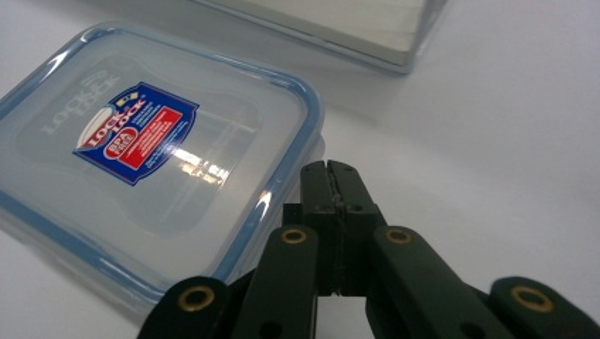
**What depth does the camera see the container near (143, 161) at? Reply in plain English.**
Its depth is about 16.5 centimetres.

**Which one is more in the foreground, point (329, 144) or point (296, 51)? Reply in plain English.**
It looks like point (329, 144) is nearer.

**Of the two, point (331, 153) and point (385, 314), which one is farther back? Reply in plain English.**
The more distant is point (331, 153).

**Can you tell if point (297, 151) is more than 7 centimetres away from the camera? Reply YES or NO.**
YES

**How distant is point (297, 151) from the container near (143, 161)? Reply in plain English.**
Best guess: 8.3 centimetres.

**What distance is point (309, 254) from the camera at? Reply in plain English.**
Its depth is about 6.6 centimetres.

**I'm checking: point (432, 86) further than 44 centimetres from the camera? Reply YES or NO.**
NO

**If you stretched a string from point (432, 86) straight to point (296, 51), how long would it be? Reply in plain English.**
I'd say 8.7 centimetres.

